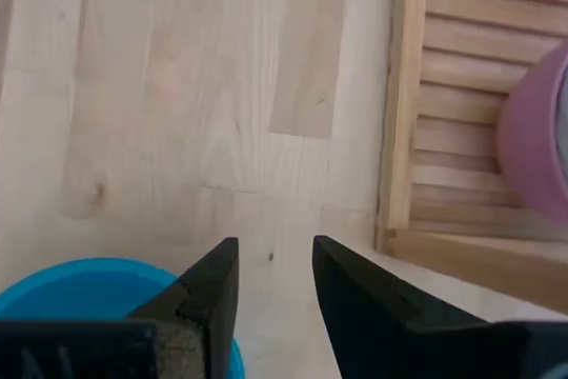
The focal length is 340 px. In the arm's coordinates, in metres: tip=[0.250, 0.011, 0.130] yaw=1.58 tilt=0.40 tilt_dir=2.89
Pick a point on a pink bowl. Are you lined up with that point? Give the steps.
Pink bowl: at (530, 163)
Where the gripper would land: (235, 222)
Offset right in the picture ≈ 0.188 m
Offset up in the picture ≈ 0.040 m
Picture right, in the arm's axes = (cos(yaw), sin(yaw)) = (cos(1.58), sin(1.58)) = (-0.009, 1.000)
Picture up, in the arm's axes = (-sin(yaw), cos(yaw)) = (-1.000, -0.009)
Move = offset right × picture right + offset up × picture up = 0.188 × (-0.009, 1.000) + 0.040 × (-1.000, -0.009) = (-0.042, 0.188) m
Target = tip + move = (0.250, 0.011) + (-0.042, 0.188) = (0.208, 0.199) m
Length of the move = √((-0.042)² + 0.188²) = 0.193 m
Lined up (within 0.02 m)? 0.193 ≥ 0.02, so no
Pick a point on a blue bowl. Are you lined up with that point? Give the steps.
Blue bowl: at (96, 288)
Where the gripper would land: (235, 222)
Offset right in the picture ≈ -0.087 m
Offset up in the picture ≈ -0.037 m
Picture right, in the arm's axes = (cos(yaw), sin(yaw)) = (cos(1.58), sin(1.58)) = (-0.009, 1.000)
Picture up, in the arm's axes = (-sin(yaw), cos(yaw)) = (-1.000, -0.009)
Move = offset right × picture right + offset up × picture up = -0.087 × (-0.009, 1.000) + (-0.037) × (-1.000, -0.009) = (0.038, -0.087) m
Target = tip + move = (0.250, 0.011) + (0.038, -0.087) = (0.288, -0.076) m
Length of the move = √(0.038² + (-0.087)²) = 0.095 m
Lined up (within 0.02 m)? 0.095 ≥ 0.02, so no
